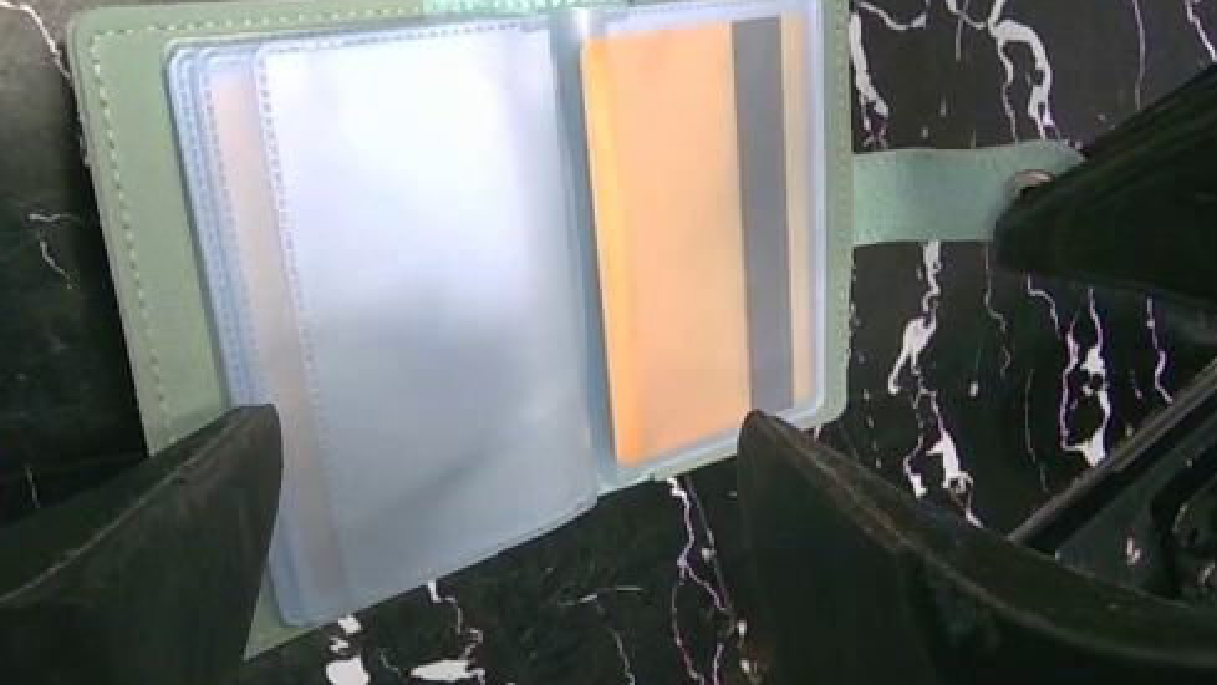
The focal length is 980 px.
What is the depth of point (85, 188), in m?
0.153
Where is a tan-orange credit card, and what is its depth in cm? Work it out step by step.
Pixel: (695, 108)
Opposite edges: (691, 27), (725, 429)
Size in pixels = sqrt((725 - 691)^2 + (429 - 27)^2) = 403 px
Real size: about 8.4 cm
Distance = focal length * real size / size in pixels = 980 * 8.4 / 403 = 20.4 cm
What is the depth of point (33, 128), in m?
0.148
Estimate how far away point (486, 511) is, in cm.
18.0
